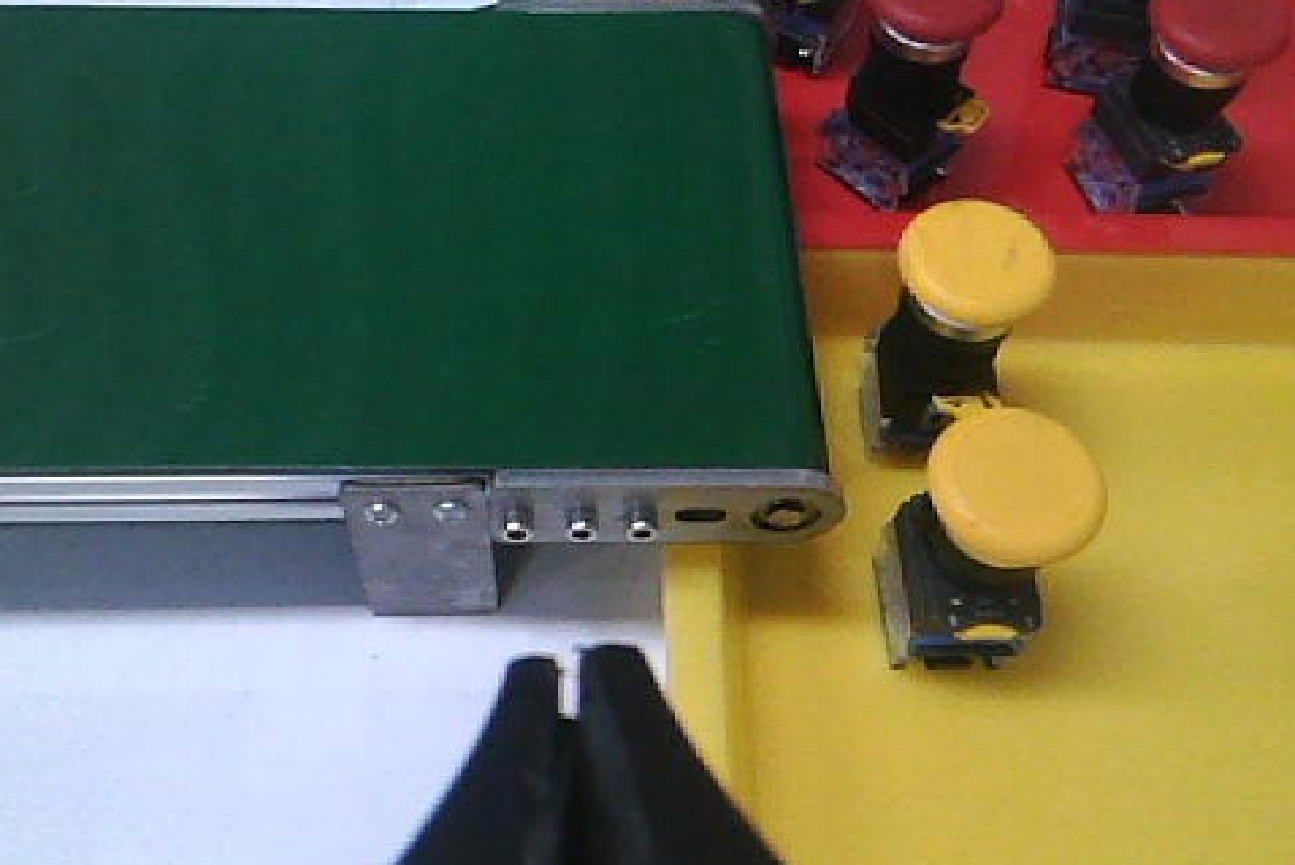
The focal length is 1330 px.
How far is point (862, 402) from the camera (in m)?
0.382
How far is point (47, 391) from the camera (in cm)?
30.4
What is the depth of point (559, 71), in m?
0.364
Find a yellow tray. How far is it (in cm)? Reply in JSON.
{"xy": [1150, 844], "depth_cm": 32.2}
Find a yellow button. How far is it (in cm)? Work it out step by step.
Pixel: (1017, 489)
Opposite edges: (991, 410), (1042, 564)
Size in the image = √((1042 - 991)² + (564 - 410)²) = 162 px
Physical size ≈ 3.6 cm
Depth = focal length · physical size / size in the image = 1330 · 3.6 / 162 = 29.6 cm
